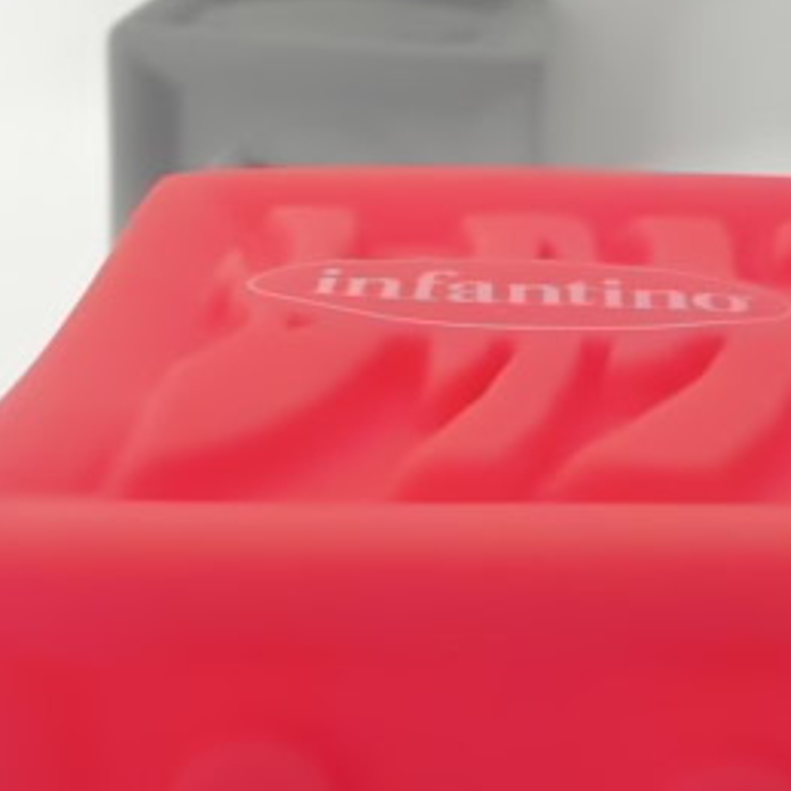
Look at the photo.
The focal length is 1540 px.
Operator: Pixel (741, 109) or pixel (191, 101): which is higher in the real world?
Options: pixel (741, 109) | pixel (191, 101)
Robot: pixel (191, 101)
